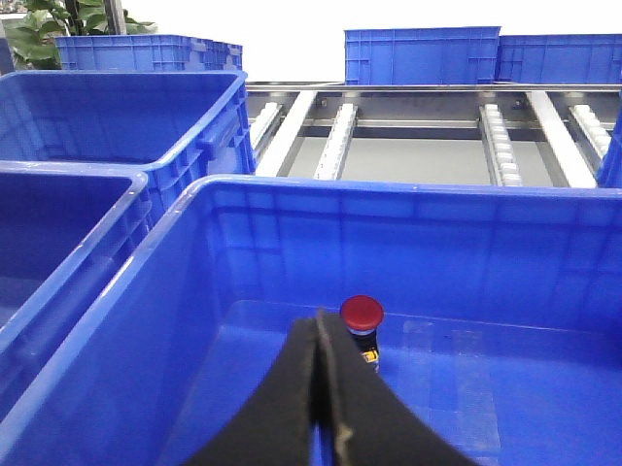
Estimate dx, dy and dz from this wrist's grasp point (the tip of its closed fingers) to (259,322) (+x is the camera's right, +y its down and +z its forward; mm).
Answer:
(-60, 76, 397)

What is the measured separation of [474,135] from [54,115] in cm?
81.0

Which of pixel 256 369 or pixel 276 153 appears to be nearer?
pixel 256 369

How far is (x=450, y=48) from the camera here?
129.2 cm

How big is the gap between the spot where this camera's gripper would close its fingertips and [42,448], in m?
0.235

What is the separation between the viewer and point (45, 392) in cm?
27.2

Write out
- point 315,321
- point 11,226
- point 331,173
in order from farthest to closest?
1. point 331,173
2. point 11,226
3. point 315,321

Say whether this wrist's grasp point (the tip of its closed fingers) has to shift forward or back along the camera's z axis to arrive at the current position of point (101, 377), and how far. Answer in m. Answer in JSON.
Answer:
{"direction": "forward", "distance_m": 0.200}

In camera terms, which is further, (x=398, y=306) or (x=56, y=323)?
(x=398, y=306)

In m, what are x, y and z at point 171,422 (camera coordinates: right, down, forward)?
(-0.124, 0.173, 0.415)

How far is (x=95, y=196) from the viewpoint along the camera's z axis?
518 millimetres

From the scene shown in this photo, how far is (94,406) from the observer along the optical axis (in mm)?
312

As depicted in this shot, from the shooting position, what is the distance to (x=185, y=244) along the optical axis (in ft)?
1.396

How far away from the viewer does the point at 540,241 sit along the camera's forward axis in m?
0.423

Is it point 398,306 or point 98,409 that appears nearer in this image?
point 98,409

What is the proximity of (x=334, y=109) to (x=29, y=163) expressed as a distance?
67.5 cm

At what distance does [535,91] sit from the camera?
3.182ft

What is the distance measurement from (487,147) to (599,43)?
899mm

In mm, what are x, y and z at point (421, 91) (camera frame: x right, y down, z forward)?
(226, -279, 1014)

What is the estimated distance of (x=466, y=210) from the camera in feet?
1.376

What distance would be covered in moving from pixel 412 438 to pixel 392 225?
0.383 metres

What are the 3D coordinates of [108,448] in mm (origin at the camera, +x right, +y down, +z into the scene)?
(-141, 154, 329)

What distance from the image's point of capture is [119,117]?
815mm

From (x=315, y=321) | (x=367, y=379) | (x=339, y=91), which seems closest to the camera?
(x=367, y=379)

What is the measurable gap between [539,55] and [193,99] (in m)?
1.192

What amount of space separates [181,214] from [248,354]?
0.162 m

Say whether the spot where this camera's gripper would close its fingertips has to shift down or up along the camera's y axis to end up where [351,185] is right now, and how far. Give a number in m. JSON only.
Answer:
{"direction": "up", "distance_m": 0.066}
